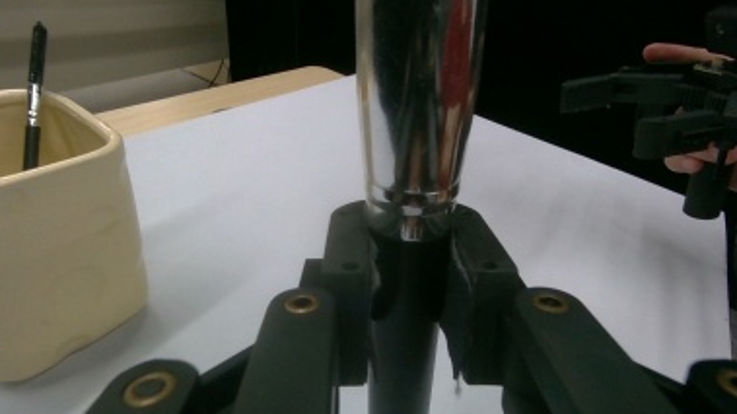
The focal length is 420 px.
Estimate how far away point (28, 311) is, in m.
0.18
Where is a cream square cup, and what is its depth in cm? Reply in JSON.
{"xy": [47, 275], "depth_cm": 17.6}
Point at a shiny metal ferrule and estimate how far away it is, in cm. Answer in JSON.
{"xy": [421, 12], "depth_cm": 6.2}
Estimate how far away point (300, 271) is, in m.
0.29
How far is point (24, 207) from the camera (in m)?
0.16
